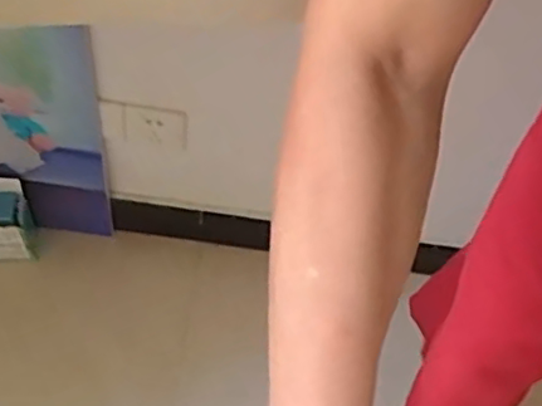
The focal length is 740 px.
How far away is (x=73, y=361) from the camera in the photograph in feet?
3.575

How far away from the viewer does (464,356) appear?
70.4 centimetres

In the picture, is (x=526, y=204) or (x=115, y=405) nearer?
(x=526, y=204)

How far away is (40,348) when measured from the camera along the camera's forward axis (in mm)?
1096

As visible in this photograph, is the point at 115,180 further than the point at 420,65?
Yes

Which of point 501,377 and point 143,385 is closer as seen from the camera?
point 501,377

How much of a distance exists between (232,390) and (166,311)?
0.535 feet

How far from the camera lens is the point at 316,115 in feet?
1.040

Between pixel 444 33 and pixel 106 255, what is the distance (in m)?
0.976

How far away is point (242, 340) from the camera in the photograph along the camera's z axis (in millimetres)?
1132

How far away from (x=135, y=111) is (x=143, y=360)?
379 millimetres

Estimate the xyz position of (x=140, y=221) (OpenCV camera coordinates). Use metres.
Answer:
(-0.219, 0.031, 1.218)

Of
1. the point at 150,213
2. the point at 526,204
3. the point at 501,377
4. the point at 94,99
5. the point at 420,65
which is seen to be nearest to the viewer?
the point at 420,65

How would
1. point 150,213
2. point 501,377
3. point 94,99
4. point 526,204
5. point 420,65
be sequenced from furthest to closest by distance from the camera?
point 150,213 → point 94,99 → point 501,377 → point 526,204 → point 420,65

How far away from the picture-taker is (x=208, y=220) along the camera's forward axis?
120.0cm

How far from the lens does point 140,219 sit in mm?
1212

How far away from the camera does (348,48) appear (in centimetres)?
30.2

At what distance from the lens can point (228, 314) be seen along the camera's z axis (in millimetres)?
1154

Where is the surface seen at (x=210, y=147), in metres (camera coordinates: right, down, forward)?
(-0.087, -0.080, 1.057)

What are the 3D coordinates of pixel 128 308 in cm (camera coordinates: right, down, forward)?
(-22.5, 16.8, 115.3)

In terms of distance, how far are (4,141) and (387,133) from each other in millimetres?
854

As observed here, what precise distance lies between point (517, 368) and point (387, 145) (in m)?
0.470

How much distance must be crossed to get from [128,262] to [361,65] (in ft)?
3.113
